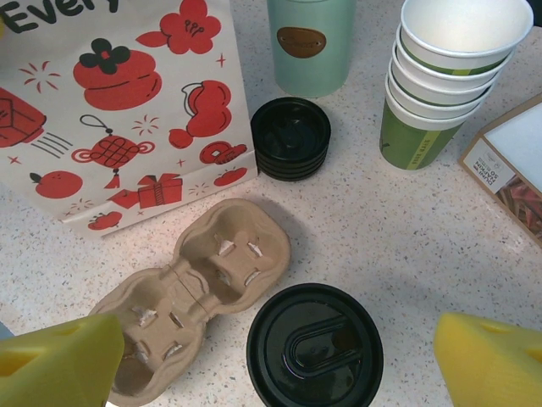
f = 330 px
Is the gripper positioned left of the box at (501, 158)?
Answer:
Yes.
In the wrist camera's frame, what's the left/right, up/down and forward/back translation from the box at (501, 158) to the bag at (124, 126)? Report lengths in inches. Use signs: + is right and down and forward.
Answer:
(-13.5, -0.7, -2.4)
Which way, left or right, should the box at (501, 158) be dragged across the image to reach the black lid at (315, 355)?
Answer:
left
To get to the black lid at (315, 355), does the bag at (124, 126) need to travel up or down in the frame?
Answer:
down
